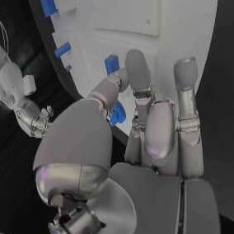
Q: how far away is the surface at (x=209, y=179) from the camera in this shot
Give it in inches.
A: 6.7 in.
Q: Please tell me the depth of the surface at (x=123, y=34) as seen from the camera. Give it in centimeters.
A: 12.4 cm.
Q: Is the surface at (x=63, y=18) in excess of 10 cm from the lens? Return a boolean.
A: True
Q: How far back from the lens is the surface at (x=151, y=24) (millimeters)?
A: 85 mm.
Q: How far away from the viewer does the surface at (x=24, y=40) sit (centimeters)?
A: 68.7 cm.
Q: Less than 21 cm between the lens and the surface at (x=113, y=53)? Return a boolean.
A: True
